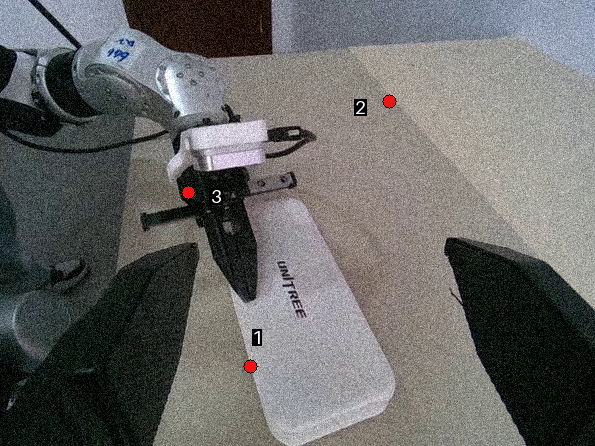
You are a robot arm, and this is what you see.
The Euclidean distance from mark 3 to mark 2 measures 39.8 cm.
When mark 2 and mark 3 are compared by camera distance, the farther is mark 2.
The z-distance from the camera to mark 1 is 26.5 cm.
